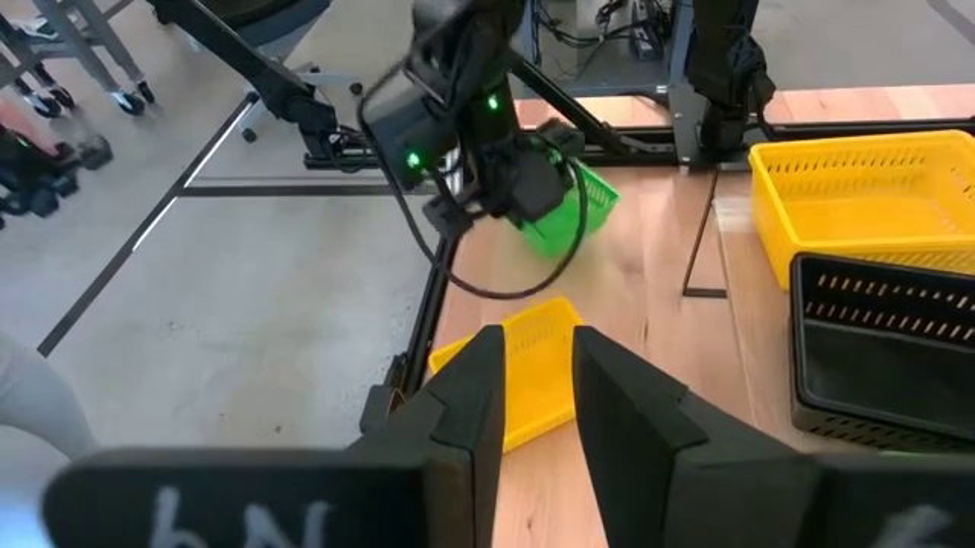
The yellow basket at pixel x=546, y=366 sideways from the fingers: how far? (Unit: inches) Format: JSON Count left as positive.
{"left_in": -2}
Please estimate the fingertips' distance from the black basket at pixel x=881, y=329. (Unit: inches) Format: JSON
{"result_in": 14}
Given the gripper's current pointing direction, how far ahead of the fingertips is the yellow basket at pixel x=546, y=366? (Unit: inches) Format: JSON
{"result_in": 14}
